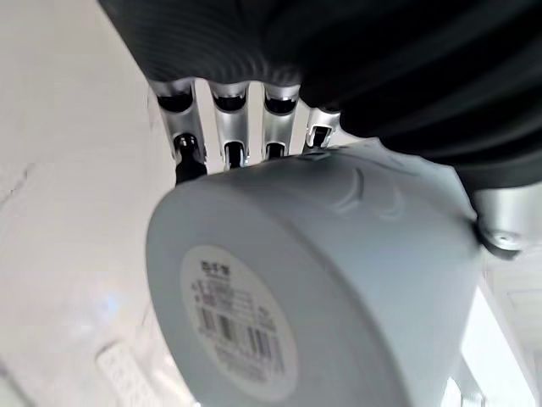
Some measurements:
Pixel column 156, row 275 — depth? Round it. Say it as you would aloud.
=> Ten centimetres
When you look at this photo, can you tell me which of the two, pixel column 410, row 185 or pixel column 339, row 313, is positioned farther away from the camera that took it?
=> Pixel column 410, row 185
Check whether the distance from the camera to pixel column 482, row 164 exceeds 14 centimetres. (Y/N)
=> N
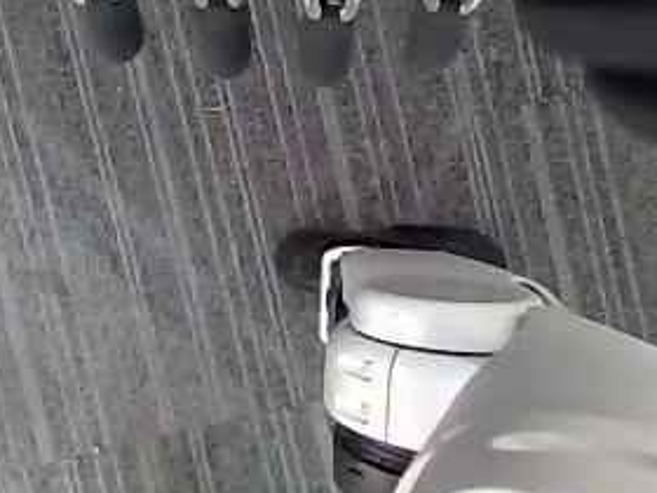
Pixel column 362, row 419 — depth? Round it. Say it as you would aloud.
=> Twenty-eight centimetres
When you look at this photo, can you tell me which of the two, pixel column 249, row 390 or pixel column 242, row 38, is positioned farther away from the camera that took it?
=> Pixel column 249, row 390
Check whether the distance from the camera to pixel column 475, row 210 exceeds 30 centimetres. (Y/N)
=> Y
